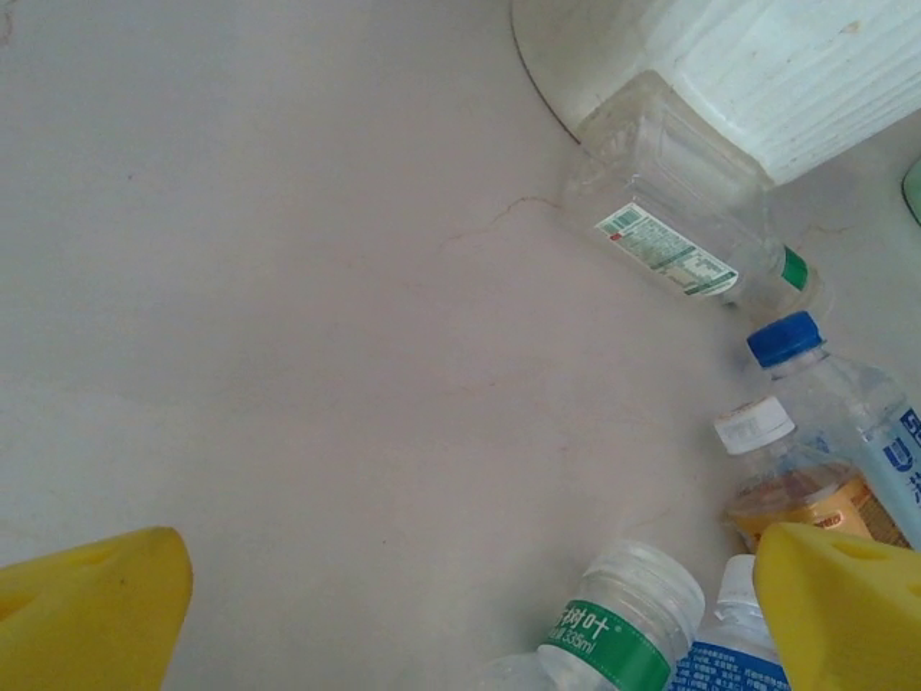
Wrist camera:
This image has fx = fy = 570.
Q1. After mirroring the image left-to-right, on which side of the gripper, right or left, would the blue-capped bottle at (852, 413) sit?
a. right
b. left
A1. b

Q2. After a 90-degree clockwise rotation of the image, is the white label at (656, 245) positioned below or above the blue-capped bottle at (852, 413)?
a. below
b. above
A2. b

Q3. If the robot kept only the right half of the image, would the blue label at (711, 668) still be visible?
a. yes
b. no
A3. a

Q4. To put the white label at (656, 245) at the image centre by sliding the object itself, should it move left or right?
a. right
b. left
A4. b

